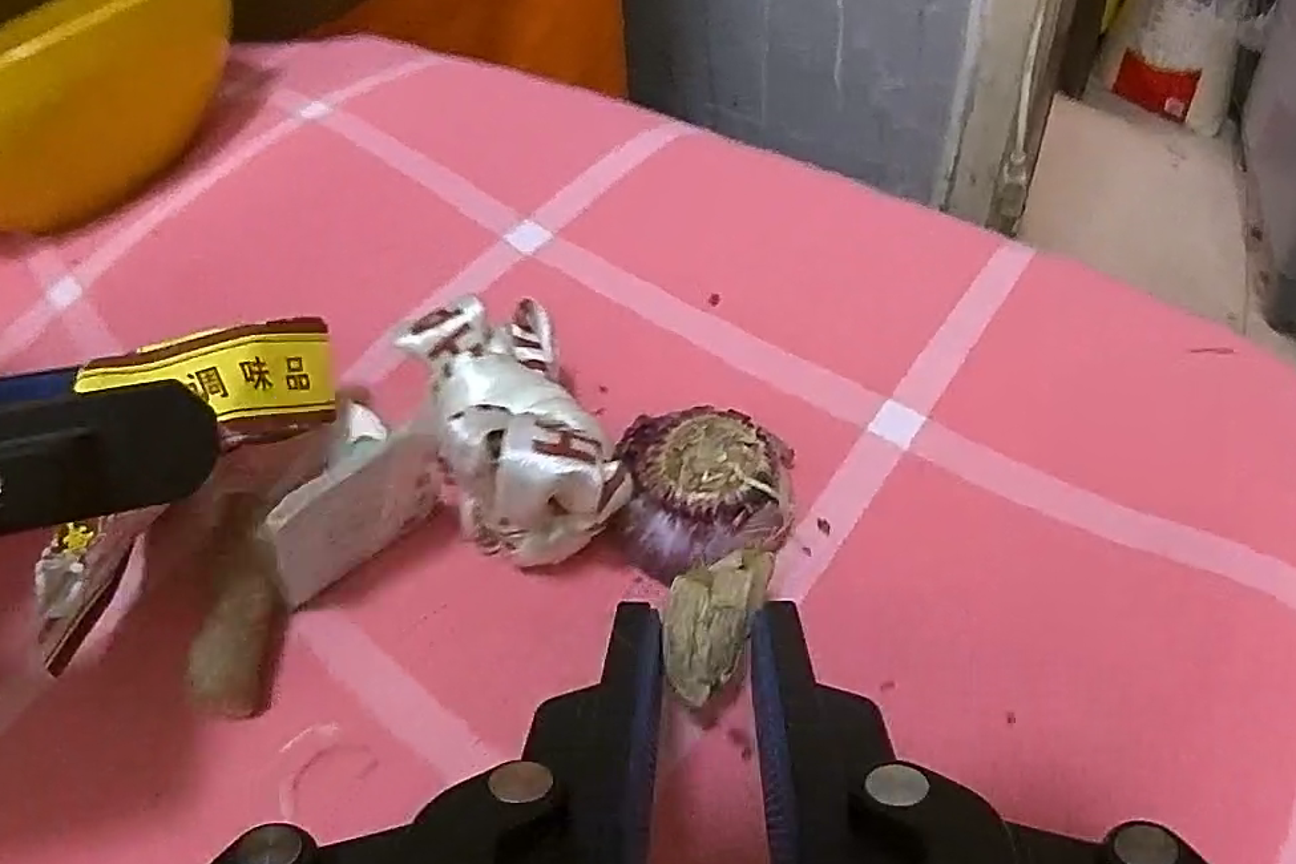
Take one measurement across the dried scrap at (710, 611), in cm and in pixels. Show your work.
Actual size ≈ 2.5 cm
Endpoints: (686, 706), (725, 557)
Size in pixels = √((725 - 686)² + (706 - 557)²) = 154 px
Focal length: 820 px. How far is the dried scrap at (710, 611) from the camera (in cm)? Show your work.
Distance from the camera = focal length · actual size / size in pixels = 820 · 2.5 / 154 = 13.3 cm
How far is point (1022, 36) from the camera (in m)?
0.497
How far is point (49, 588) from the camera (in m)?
0.110
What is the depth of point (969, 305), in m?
0.185
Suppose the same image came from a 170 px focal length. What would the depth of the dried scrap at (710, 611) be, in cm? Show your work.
Distance from the camera = focal length · actual size / size in pixels = 170 · 2.5 / 154 = 2.8 cm
